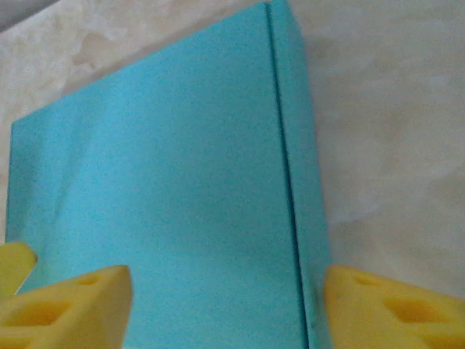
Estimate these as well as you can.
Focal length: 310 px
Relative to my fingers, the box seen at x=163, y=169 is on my left.
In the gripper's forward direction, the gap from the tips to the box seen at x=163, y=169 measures 1.7 inches.
